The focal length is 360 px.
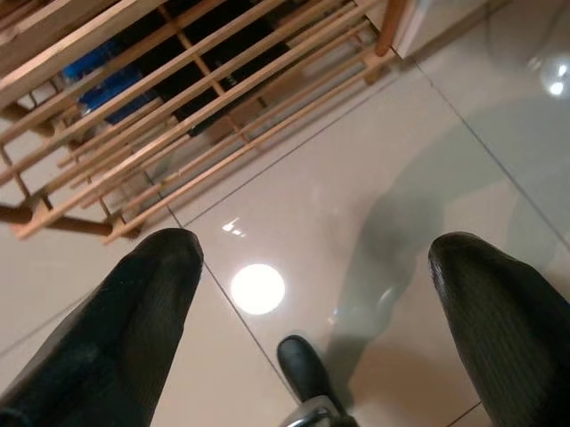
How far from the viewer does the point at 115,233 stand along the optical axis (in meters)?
0.64

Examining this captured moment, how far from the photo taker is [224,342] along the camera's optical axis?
2.211 ft

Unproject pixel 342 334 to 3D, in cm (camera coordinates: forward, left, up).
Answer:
(67.5, -10.0, -22.3)

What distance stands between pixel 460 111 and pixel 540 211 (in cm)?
24.7

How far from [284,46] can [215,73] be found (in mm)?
128

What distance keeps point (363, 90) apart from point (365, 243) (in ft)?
1.00

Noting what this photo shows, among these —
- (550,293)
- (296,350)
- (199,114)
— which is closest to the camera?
(550,293)

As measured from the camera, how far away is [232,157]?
69.6 cm

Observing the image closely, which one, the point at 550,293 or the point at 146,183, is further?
the point at 146,183

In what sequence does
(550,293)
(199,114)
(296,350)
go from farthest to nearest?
(296,350) → (199,114) → (550,293)

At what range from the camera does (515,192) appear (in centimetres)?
70.5

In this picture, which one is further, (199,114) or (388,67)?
(388,67)

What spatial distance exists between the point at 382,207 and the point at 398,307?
18.9cm

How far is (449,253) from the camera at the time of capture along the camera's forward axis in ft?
0.30

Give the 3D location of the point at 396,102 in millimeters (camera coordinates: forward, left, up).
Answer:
(722, -216, 223)

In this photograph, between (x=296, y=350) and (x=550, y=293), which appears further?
(x=296, y=350)

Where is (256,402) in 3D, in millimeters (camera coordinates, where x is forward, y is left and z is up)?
(665, 60, -346)

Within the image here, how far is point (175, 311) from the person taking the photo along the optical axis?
0.08m

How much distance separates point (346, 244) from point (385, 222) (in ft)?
0.28

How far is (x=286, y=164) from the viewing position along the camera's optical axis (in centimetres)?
71.5

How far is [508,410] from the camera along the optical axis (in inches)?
2.68

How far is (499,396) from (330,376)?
25.79 inches

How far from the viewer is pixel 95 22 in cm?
25.7
